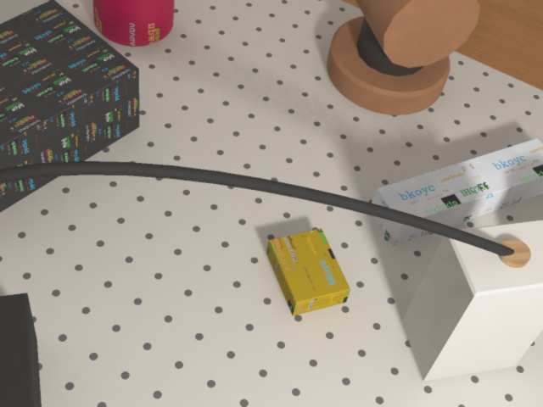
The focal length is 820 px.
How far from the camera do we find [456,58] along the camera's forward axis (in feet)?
3.201

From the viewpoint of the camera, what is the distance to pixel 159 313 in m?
0.716

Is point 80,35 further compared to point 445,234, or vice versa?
point 80,35

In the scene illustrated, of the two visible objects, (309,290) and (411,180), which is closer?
(309,290)

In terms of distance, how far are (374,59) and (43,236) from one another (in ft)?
1.284

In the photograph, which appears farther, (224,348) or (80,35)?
(80,35)

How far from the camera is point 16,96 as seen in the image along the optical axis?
74.0 centimetres

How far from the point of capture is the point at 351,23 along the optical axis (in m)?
0.936

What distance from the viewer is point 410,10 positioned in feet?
2.599

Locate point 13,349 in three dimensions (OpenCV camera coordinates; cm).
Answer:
(-18.6, 10.5, 59.3)

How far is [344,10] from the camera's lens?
39.56 inches

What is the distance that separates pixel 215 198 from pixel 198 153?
0.199 ft

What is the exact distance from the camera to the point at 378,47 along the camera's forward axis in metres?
0.870

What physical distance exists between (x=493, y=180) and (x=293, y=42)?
0.956 ft

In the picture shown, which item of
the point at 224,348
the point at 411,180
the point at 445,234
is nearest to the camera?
the point at 445,234

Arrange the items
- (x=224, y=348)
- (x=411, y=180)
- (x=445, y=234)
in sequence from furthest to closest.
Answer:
(x=411, y=180), (x=224, y=348), (x=445, y=234)

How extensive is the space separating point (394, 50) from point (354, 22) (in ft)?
0.404

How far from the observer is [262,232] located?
783 mm

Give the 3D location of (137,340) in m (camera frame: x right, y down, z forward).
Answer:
(-0.114, 0.116, 0.697)

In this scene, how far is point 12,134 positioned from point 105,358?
20.9 centimetres

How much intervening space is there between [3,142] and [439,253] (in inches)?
14.84

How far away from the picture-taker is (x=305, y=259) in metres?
0.742

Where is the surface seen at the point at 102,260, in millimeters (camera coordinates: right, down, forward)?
(-152, 52, 742)
